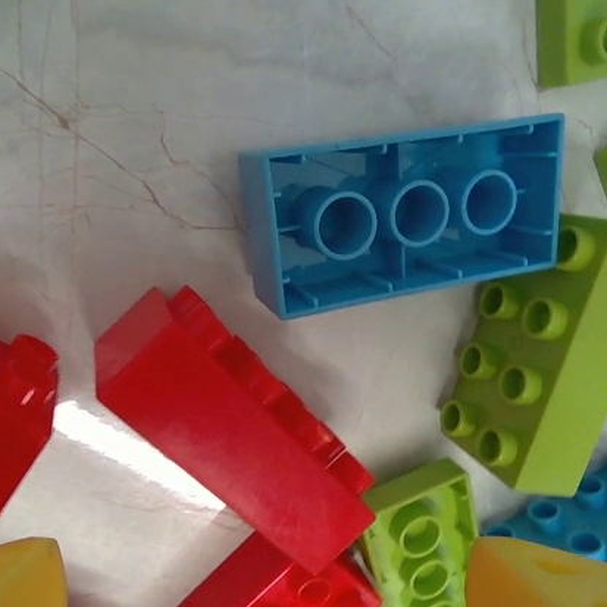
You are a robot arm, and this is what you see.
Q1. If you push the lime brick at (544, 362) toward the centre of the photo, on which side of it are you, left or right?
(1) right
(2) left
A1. (1) right

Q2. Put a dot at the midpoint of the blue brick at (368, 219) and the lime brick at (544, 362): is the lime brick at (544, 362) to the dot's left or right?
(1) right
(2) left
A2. (1) right

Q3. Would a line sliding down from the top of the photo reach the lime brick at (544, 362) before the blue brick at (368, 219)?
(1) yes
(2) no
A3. (2) no

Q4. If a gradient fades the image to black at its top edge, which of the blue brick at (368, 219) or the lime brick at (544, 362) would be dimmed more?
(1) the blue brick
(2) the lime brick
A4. (1) the blue brick

